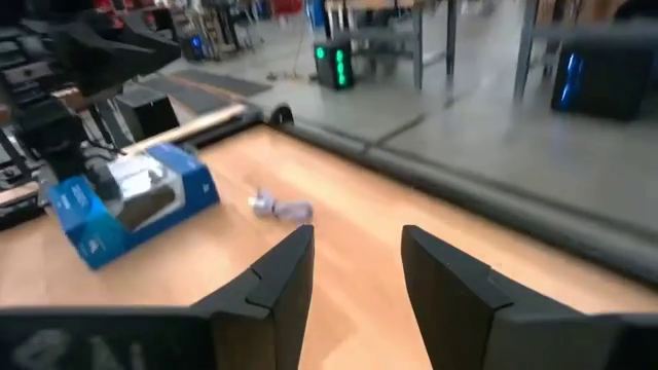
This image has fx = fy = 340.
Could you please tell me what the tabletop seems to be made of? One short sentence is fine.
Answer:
The tabletop seems to be made of light-coloured wood.
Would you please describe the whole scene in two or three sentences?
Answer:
Two black gripper fingers reach over a light, wood-like table that holds a blue and white box and a small greyish-purple object. Black robotic equipment is visible at the upper left, beside the box. Beyond the table is a blurry grey floor with table legs and dark, boxy units showing green or blue lights.
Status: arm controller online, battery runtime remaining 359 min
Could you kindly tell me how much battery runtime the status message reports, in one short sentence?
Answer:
The status message reports 359 min of battery runtime remaining.
How far past the fingertips, in the pointing direction, is the box at (135, 200)?
Answer:
12.0 inches
Before grasping the box at (135, 200), does the gripper need to go left?
Answer:
yes
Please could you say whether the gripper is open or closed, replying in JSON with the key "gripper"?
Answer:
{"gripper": "open"}
